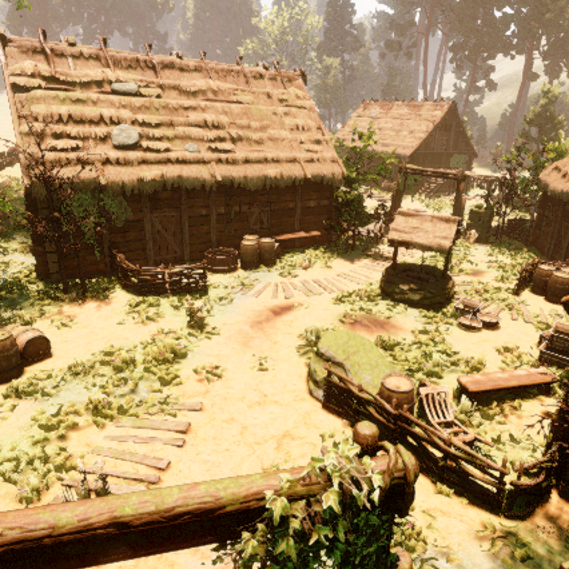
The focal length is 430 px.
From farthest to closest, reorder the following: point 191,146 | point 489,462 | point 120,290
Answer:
point 191,146, point 120,290, point 489,462

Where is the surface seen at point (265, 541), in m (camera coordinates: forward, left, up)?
(2.78, 0.11, -1.64)

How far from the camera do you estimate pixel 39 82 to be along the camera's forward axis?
15.7 metres

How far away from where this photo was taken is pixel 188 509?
266 cm

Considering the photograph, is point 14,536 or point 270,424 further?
point 270,424

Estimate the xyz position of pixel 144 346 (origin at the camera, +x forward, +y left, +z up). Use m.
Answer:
(11.43, 3.51, -1.58)

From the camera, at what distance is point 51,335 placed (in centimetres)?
1215

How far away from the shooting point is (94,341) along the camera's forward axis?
39.5 feet

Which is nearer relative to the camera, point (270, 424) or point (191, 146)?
point (270, 424)

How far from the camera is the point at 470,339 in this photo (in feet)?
39.3

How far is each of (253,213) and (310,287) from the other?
498 centimetres

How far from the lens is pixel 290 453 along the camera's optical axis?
313 inches

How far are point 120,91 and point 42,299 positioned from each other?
27.1 ft

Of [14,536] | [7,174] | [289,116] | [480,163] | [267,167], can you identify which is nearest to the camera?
[14,536]

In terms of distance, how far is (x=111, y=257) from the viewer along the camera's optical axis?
16.1 meters

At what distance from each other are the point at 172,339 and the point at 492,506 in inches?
306

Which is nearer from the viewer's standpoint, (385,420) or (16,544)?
(16,544)

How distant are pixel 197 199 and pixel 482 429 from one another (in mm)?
13187

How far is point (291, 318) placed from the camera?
1315 centimetres

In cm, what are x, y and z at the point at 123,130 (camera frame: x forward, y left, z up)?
(1595, 568, 555)

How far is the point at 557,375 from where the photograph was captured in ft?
33.3

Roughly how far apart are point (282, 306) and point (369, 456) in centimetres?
1126

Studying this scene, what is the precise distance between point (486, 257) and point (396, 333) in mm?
10025
